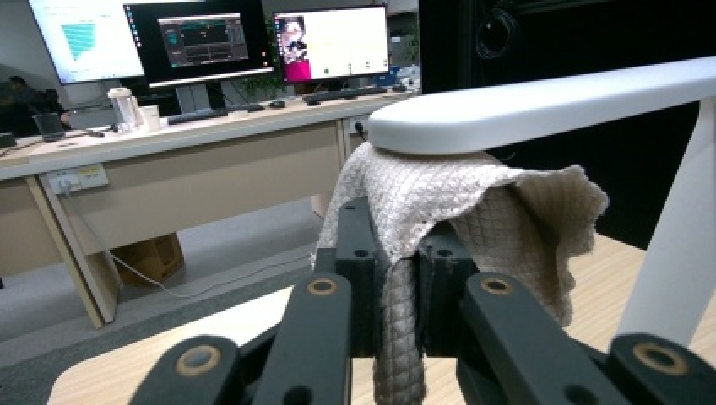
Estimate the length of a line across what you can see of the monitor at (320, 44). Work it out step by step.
True size ~ 59.1 cm
Opposite edges: (279, 48), (387, 40)
Size in the image = sqrt((387 - 279)**2 + (48 - 40)**2) = 108 px
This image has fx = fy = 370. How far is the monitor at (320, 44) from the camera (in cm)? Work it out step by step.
Distance = focal length * true size / size in the image = 370 * 59.1 / 108 = 202.5 cm
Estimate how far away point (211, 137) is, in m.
1.490
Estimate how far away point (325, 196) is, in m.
2.201
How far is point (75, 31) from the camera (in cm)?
346.3
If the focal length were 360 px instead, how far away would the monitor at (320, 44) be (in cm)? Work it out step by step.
Distance = focal length * true size / size in the image = 360 * 59.1 / 108 = 197.0 cm
